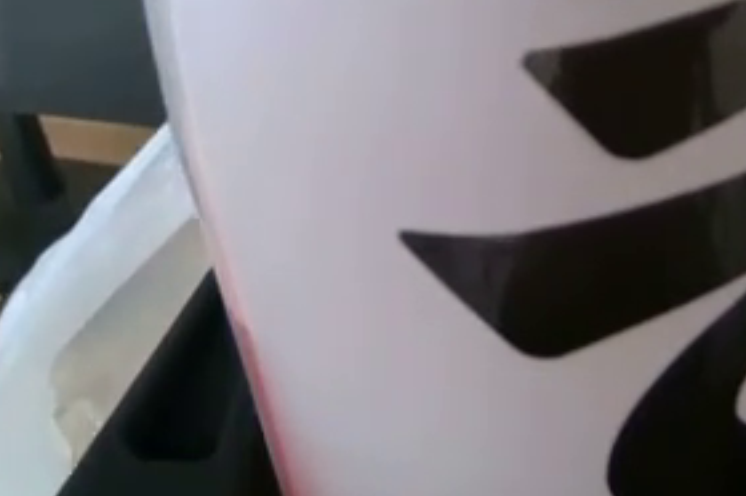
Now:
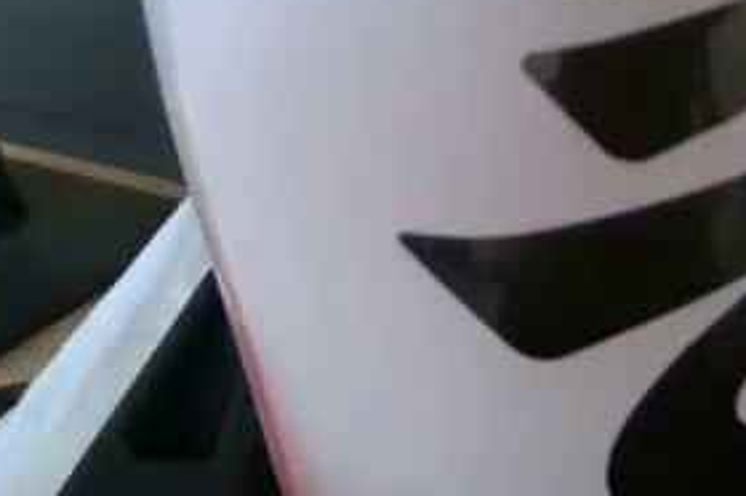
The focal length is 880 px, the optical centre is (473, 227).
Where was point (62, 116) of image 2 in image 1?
[95, 96]
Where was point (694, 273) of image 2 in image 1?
on the gripper
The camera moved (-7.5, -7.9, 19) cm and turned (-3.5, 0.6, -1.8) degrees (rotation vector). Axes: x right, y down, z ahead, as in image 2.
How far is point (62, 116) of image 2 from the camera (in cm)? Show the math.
Same point in image 1: (95, 96)
Lens distortion: small
Corrected for the turn = (95, 96) rotated by (3.5, -0.6, 1.8) degrees = (85, 28)
Disparity in y = 28 − 116 = -88 px
Pixels from centre = 28 − 227 = -199 px
Depth = (focal length × move down − pixels from centre × move ahead) ÷ disparity = (880 × (-7.9) − (-199) × 19) ÷ (-88) = (-6952 − (-3781)) ÷ (-88) = -3171 ÷ (-88) = 36.0 cm
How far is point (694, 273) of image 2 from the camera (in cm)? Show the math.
Same point in image 1: it moves with the camera, so can't triangulate
Estimated depth ≈ 5.7 cm
